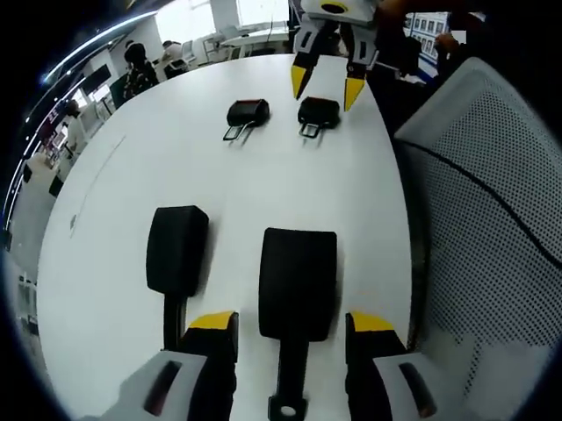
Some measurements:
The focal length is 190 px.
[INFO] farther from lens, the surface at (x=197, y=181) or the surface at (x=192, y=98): The surface at (x=192, y=98).
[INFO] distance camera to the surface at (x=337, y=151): 19 centimetres.
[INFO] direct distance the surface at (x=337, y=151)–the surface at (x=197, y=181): 16 centimetres.
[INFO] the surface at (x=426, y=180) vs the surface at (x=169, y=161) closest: The surface at (x=426, y=180).
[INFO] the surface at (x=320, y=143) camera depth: 20 centimetres.
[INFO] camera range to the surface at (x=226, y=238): 16 centimetres.
